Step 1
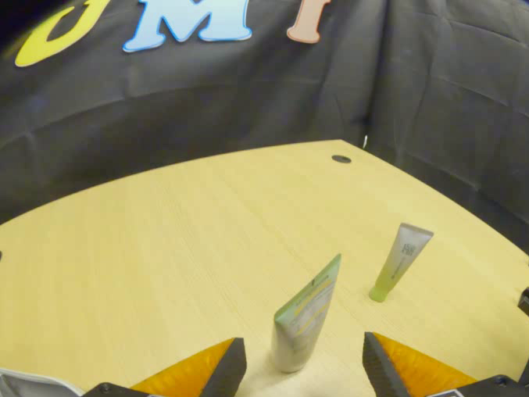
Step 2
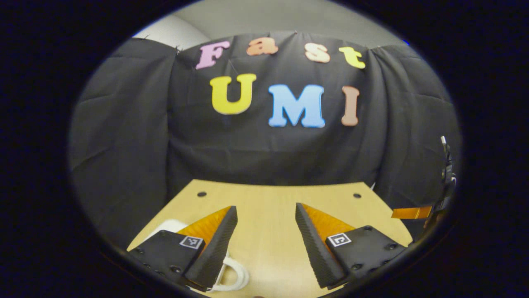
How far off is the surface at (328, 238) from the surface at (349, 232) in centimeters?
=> 1.7 cm.
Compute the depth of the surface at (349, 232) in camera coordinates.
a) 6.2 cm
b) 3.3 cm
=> a
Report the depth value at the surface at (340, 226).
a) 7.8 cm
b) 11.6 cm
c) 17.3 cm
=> a
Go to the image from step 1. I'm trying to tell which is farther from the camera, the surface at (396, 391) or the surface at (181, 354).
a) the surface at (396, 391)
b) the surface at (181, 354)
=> b
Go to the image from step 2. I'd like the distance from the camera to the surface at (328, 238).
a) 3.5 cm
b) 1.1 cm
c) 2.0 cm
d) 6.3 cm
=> d
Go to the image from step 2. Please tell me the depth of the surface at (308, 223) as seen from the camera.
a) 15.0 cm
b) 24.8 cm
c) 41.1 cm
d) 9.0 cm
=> d
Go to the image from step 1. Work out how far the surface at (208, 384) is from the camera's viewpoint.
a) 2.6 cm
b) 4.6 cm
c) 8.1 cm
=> c
